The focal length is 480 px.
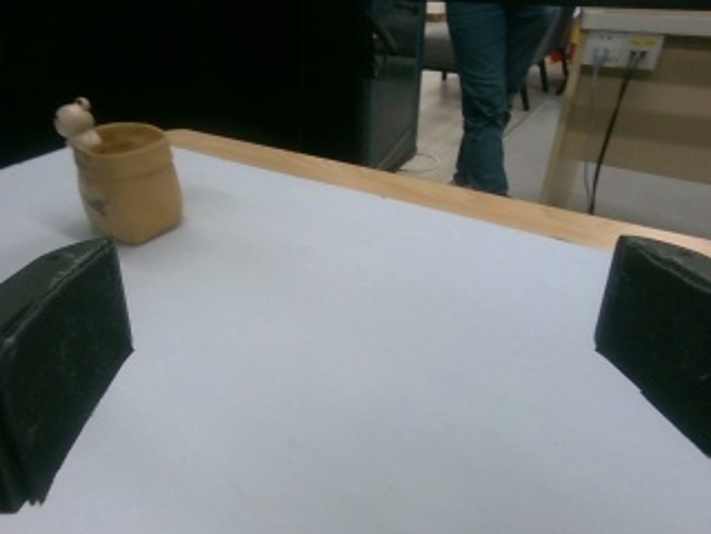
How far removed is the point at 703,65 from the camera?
4.055 feet

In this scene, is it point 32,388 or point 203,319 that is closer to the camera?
point 32,388

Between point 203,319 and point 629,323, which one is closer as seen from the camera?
point 629,323

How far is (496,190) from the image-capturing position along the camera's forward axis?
5.528 feet

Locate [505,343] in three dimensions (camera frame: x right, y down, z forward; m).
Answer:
(0.088, 0.045, 0.290)

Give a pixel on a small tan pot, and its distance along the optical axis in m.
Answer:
(127, 181), 0.353 m

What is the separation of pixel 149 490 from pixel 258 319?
121 millimetres

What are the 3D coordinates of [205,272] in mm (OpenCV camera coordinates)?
(-111, 4, 350)

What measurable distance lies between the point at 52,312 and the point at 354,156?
172.4 cm

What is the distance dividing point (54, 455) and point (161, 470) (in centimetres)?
17.1

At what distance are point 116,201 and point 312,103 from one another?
120.2 centimetres

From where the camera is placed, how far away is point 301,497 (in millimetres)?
209

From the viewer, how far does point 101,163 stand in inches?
13.48

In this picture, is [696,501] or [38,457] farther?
[696,501]

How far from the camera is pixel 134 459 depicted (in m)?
0.221

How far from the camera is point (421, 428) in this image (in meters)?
0.240

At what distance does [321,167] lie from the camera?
56.6cm

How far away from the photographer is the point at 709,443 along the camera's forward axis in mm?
75
